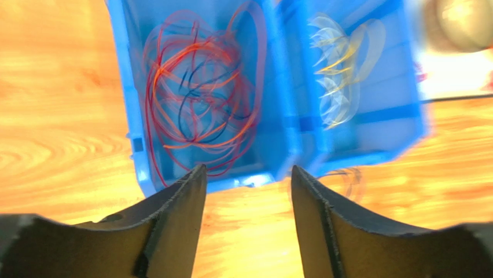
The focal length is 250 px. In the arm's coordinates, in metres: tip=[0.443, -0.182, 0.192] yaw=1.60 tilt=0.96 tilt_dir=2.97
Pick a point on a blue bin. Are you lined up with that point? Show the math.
Blue bin: pixel (262, 166)
Where the gripper would land if it went straight down: (209, 162)
Error right in the picture ≈ 0.065 m
Error up in the picture ≈ -0.004 m
Picture right, in the arm's axes = (cos(yaw), sin(yaw)) = (cos(1.60), sin(1.60)) = (-0.029, 1.000)
Picture up, in the arm's axes = (-sin(yaw), cos(yaw)) = (-1.000, -0.029)
Move = error right × picture right + error up × picture up = 0.065 × (-0.029, 1.000) + (-0.004) × (-1.000, -0.029) = (0.002, 0.065) m
Target = tip + move = (0.443, -0.182) + (0.002, 0.065) = (0.445, -0.117) m
Length of the move = √(0.002² + 0.065²) = 0.065 m
Lined up (within 0.02 m)? 0.065 ≥ 0.02, so no
